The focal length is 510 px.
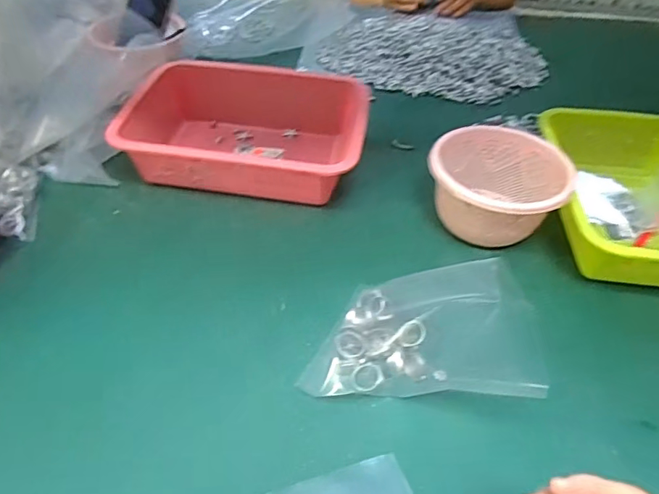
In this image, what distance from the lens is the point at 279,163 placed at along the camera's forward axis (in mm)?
570

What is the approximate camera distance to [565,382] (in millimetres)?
478

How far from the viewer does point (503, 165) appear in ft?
2.089

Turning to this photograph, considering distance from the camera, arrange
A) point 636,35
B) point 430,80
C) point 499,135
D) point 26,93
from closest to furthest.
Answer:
point 499,135
point 26,93
point 430,80
point 636,35

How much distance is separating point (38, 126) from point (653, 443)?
2.504 feet

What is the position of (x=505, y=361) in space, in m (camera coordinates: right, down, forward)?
(0.163, 0.107, 0.488)

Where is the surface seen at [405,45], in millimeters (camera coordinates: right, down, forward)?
(132, -356, 907)

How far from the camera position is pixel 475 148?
24.77 inches

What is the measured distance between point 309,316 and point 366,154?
1.026 feet

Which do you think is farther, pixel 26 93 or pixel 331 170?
pixel 26 93

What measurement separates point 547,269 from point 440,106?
373 millimetres

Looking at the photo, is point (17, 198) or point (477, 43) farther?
point (477, 43)

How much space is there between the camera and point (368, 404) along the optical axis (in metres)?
0.453

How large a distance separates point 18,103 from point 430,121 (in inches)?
23.73

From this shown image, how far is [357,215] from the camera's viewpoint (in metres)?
0.651

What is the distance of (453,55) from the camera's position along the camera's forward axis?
0.896 meters

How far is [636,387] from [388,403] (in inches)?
8.99

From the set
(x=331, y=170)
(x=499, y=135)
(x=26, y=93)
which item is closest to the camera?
(x=331, y=170)

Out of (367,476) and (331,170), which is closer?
(367,476)

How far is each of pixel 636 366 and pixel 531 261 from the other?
141mm

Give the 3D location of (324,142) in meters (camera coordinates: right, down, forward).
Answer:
(-0.008, -0.150, 0.726)

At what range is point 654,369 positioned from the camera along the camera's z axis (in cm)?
49.8

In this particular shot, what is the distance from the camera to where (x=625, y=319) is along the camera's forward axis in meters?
0.538
